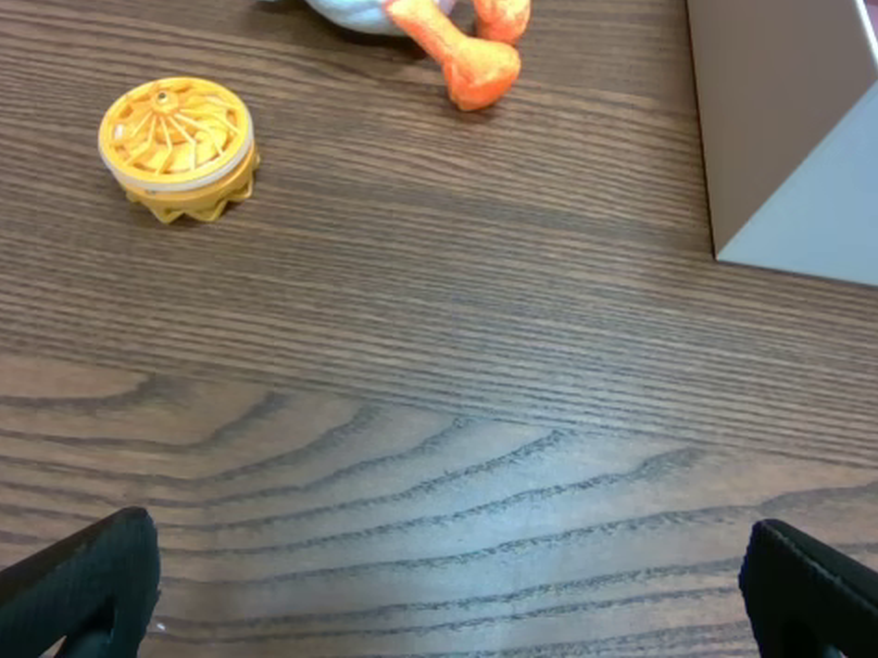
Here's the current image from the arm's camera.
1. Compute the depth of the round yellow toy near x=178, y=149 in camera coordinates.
From the lens, the round yellow toy near x=178, y=149 is about 202 millimetres away.
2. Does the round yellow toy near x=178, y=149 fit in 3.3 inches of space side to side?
yes
